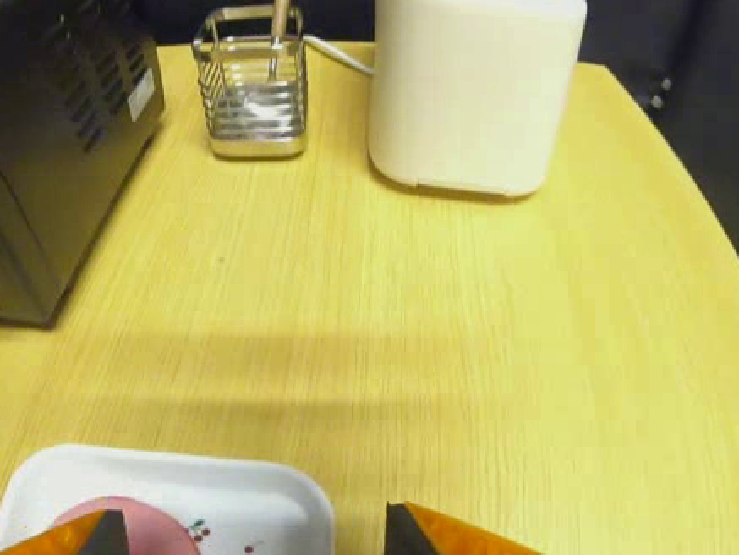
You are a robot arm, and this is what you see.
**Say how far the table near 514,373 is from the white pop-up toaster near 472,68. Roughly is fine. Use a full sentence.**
The distance of the table near 514,373 from the white pop-up toaster near 472,68 is about 0.19 m.

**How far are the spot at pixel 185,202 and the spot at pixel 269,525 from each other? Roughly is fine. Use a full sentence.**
The distance from the spot at pixel 185,202 to the spot at pixel 269,525 is 0.26 m.

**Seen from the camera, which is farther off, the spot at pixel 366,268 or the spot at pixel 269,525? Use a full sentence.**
In this photo, of the spot at pixel 366,268 and the spot at pixel 269,525, the more distant one is the spot at pixel 366,268.

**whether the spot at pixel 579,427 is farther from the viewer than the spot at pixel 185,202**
Nope

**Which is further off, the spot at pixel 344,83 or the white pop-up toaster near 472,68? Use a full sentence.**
As for the spot at pixel 344,83 and the white pop-up toaster near 472,68, the farther away is the spot at pixel 344,83.

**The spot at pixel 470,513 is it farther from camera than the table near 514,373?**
Nope

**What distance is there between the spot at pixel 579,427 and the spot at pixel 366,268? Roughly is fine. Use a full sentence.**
Taking depth into account, the spot at pixel 579,427 and the spot at pixel 366,268 are 0.16 m apart.

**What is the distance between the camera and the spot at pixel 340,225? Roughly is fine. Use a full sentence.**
Along the camera's viewing axis, the spot at pixel 340,225 is 0.36 m out.

